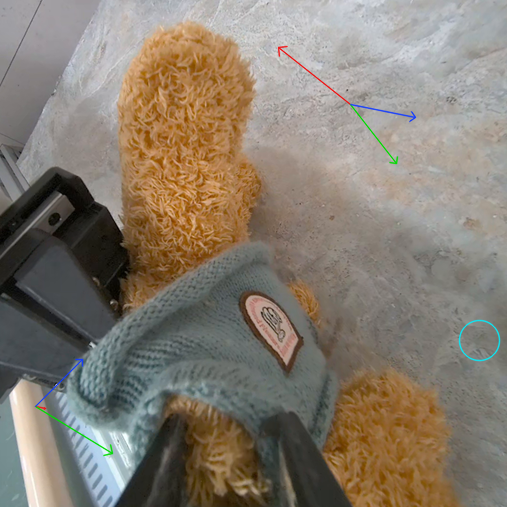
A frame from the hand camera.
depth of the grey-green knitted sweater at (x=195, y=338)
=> 11 centimetres
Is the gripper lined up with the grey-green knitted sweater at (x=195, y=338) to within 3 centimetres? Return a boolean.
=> true
